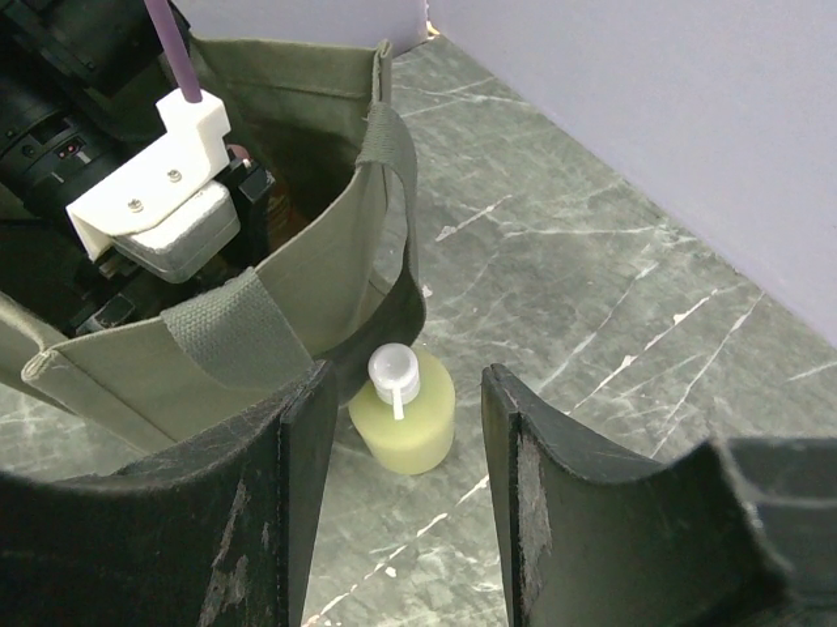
> Is the tool tip closer to the pale yellow bottle or the bag located at column 158, row 379?
My pick is the bag.
